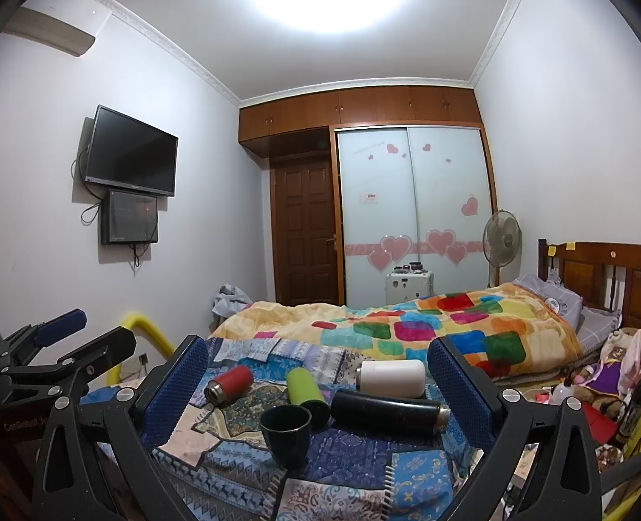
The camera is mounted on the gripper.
Input: Could you estimate how far the spot at x=212, y=231 is from the camera (m)? Return JSON.
Output: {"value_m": 2.13}
Input: distance camera the spot at x=156, y=118
Answer in m. Return JSON.
Output: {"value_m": 1.36}
Input: Say how much deeper the spot at x=367, y=92 sits than the spot at x=393, y=421. Answer in m. Return JSON.
Output: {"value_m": 1.88}
Input: Is the separation between the spot at x=460, y=80 and the camera under 4.3 meters? Return JSON.
Output: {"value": true}
Input: Checking: how far is the spot at x=211, y=322 from my camera right now (m)? Return JSON.
Output: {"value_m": 2.02}
Input: Tell me the distance between the camera and the spot at x=450, y=68. Answer in m. Return JSON.
Output: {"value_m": 1.78}
